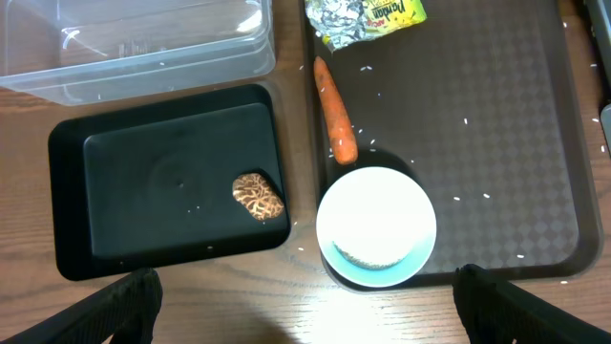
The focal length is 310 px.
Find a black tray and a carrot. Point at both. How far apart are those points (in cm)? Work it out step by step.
Black tray: pixel (147, 161), depth ≈ 38.9 cm
Carrot: pixel (342, 139), depth ≈ 34.5 cm
Offset in the image plane ≈ 24.1 cm
Depth offset = 38.9 - 34.5 = 4.4 cm
Distance = √(offset in the image plane² + depth offset²) = √(24.1² + 4.4²) = 24.5 cm
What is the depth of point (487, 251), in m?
0.34
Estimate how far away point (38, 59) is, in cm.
39.2
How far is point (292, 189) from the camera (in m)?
0.37
